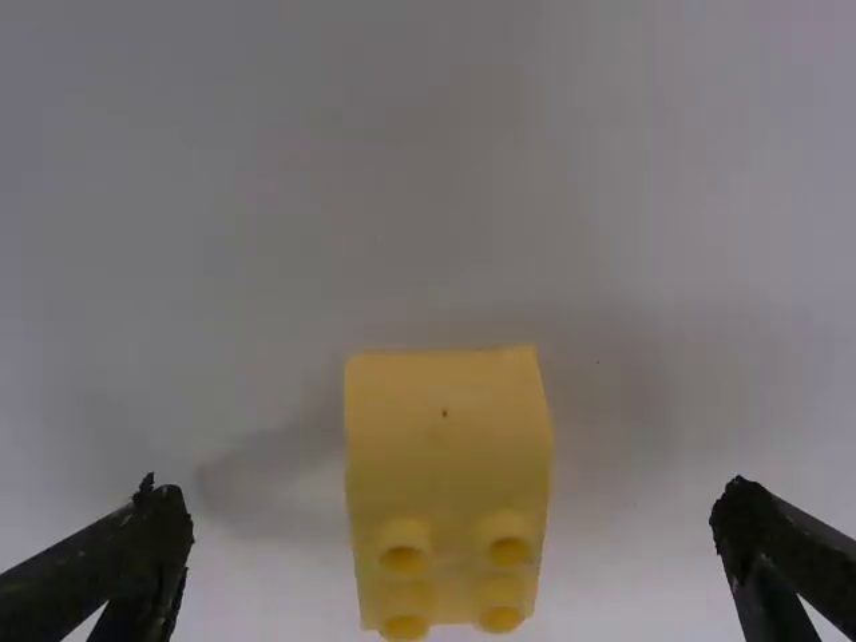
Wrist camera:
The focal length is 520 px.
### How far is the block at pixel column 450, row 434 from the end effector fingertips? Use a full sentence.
The distance from the fingertips to the block is 2.6 centimeters.

